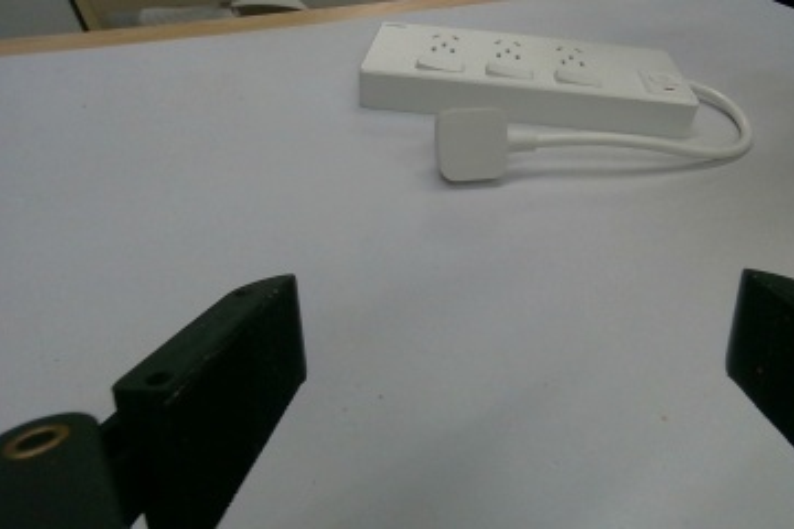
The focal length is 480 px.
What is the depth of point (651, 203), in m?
0.262
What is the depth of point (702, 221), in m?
0.255
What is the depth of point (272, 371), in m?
0.084
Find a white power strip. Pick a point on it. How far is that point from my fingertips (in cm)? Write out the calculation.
Where the fingertips would meet: pixel (506, 296), depth ~ 11.4 cm
White power strip: pixel (561, 82), depth ~ 30.4 cm
Forward = object depth - fingertip depth = 30.4 - 11.4 = 19.0 cm
Right of the fingertips ~ 5.1 cm
Down from the fingertips ~ -12.4 cm
Distance = sqrt(forward**2 + right**2 + down**2) = sqrt(19.0**2 + 5.1**2 + (-12.4)**2) = 23.3 cm
